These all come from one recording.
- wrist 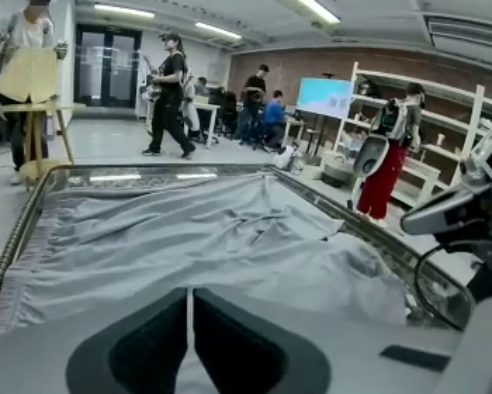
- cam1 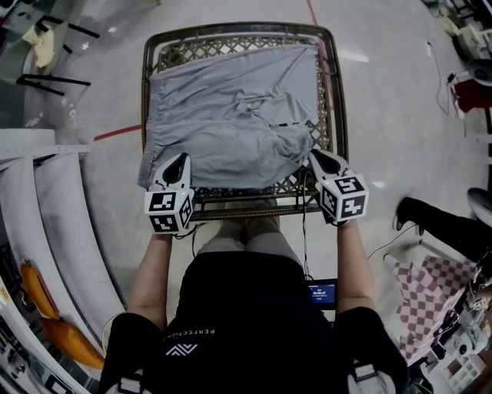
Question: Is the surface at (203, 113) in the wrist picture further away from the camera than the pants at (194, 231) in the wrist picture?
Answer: yes

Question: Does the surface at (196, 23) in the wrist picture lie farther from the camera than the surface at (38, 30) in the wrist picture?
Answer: yes

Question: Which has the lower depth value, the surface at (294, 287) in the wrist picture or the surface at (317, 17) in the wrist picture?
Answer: the surface at (294, 287) in the wrist picture

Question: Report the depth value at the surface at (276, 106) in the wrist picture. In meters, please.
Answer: about 4.38 m

